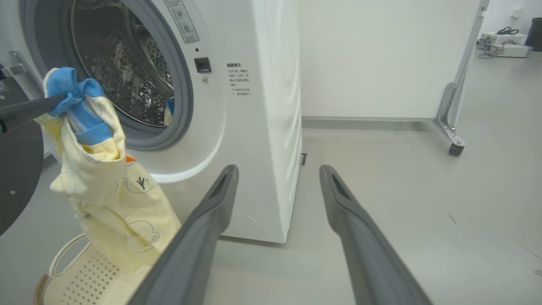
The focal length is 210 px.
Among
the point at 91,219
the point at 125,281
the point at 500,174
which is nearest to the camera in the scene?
the point at 91,219

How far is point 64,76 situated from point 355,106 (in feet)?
2.821

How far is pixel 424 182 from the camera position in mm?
636

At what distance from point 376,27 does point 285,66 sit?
508 mm

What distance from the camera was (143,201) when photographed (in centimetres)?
32.7

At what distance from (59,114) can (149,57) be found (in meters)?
0.431

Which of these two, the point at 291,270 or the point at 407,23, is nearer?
the point at 291,270

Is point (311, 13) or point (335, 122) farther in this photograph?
point (335, 122)

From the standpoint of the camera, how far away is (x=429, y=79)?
74.0 centimetres

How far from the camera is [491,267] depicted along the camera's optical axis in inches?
16.51

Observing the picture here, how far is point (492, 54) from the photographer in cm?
191.8

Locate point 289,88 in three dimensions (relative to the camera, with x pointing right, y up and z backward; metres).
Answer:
(0.046, 0.182, -0.464)

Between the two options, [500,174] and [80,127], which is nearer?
[80,127]

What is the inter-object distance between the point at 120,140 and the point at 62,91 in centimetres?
7.9

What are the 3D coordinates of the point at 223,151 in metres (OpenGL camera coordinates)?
(-0.073, 0.030, -0.336)

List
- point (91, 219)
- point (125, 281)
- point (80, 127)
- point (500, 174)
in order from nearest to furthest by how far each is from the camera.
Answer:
point (80, 127) → point (91, 219) → point (125, 281) → point (500, 174)

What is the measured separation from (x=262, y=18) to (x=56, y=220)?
2.773ft

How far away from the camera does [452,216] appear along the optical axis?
53.2cm

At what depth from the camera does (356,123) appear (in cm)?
96.6

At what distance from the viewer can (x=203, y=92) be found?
29.9cm

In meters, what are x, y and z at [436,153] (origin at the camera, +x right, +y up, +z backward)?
(0.611, 0.059, -0.742)

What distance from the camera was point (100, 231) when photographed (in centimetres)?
34.2

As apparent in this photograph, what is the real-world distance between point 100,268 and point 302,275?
44.0cm
